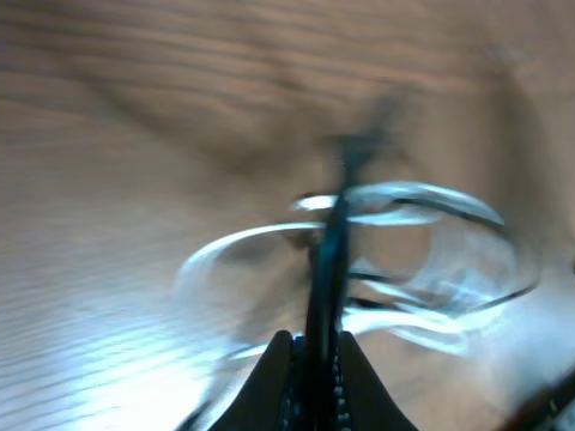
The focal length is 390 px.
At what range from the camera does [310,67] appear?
297mm

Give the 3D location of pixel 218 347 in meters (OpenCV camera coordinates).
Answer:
(-0.046, 0.089, 0.264)

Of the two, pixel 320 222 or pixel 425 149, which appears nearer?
pixel 320 222

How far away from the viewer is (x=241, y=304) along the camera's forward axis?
272 millimetres

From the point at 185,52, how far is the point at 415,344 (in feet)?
1.008

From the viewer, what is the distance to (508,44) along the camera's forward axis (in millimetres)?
425

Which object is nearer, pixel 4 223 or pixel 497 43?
pixel 4 223

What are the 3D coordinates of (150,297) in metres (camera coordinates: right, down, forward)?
(-0.083, 0.050, 0.243)

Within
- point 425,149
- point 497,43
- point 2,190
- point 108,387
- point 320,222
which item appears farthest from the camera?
point 497,43

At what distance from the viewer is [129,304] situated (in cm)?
23.8

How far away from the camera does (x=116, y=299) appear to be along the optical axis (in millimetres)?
235

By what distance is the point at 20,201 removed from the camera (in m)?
0.212

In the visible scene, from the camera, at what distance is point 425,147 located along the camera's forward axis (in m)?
0.359

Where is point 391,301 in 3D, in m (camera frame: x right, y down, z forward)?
(0.092, 0.076, 0.339)

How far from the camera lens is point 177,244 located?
251 mm

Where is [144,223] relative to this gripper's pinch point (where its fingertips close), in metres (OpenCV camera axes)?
(-0.092, -0.029, 0.147)

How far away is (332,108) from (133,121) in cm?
14.8

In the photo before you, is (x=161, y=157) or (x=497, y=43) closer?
(x=161, y=157)

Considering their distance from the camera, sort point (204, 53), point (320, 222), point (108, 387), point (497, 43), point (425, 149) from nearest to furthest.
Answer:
point (108, 387) < point (204, 53) < point (320, 222) < point (425, 149) < point (497, 43)

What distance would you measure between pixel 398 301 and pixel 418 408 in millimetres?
109

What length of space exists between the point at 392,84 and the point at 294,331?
0.740 feet

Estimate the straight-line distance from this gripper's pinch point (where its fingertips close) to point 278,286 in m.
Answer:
0.192

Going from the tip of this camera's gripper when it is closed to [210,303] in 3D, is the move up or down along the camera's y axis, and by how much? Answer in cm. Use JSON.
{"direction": "down", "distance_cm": 2.4}

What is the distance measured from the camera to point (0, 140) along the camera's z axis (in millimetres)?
208

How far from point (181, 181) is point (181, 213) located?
2.0cm

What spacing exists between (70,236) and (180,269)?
0.064 metres

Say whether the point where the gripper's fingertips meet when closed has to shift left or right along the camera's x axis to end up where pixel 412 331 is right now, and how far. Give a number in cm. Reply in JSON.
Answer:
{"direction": "right", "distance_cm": 11.0}
